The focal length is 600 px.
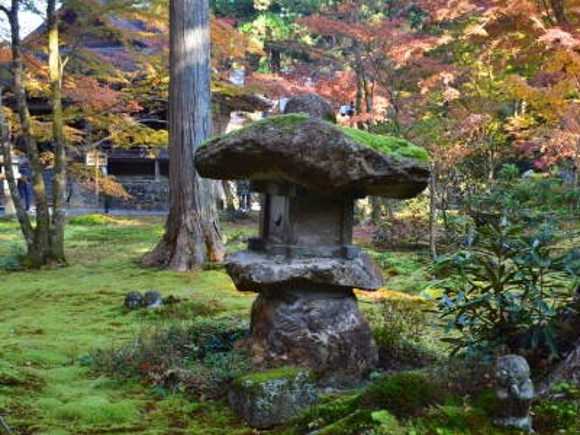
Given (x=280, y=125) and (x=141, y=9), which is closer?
(x=280, y=125)

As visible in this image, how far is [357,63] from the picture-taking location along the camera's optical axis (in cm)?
1524

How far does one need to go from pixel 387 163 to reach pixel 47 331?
376cm

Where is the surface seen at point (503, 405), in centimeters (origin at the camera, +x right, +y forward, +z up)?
(113, 320, -99)

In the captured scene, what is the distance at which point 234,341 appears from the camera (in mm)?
5162

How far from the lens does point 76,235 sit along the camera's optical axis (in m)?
14.0

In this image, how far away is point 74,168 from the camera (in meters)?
14.1

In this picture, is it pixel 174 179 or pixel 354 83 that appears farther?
pixel 354 83

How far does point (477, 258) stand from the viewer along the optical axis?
3987mm

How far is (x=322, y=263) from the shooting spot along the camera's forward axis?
179 inches

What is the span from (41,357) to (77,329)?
0.96m

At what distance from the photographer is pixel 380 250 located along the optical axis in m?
11.7

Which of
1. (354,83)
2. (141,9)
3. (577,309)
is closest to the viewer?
(577,309)

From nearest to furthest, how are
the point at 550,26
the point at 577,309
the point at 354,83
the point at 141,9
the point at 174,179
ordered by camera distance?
the point at 577,309 → the point at 174,179 → the point at 141,9 → the point at 550,26 → the point at 354,83

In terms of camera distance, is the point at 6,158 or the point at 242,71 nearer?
the point at 6,158

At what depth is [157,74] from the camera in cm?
1307

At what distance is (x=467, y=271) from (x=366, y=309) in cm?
252

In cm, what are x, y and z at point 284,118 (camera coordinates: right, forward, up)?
(-4, 430, 71)

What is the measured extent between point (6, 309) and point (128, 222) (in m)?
11.0

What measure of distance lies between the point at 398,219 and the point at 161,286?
634 centimetres

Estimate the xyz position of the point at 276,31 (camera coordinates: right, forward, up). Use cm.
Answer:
(-49, 2140, 661)

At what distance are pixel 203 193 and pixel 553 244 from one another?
6.19 meters

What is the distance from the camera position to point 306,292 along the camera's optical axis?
471 centimetres
